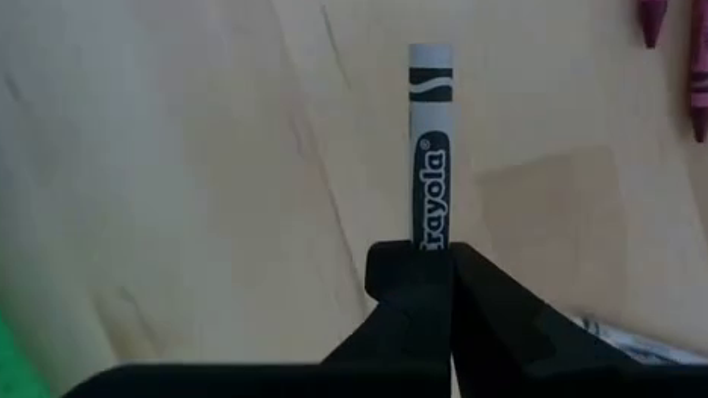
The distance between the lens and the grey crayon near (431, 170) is 3.8 inches.
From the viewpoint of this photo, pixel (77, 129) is 6.6 inches away.
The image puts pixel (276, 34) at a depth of 6.0 inches.
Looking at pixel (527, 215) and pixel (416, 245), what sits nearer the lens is pixel (416, 245).
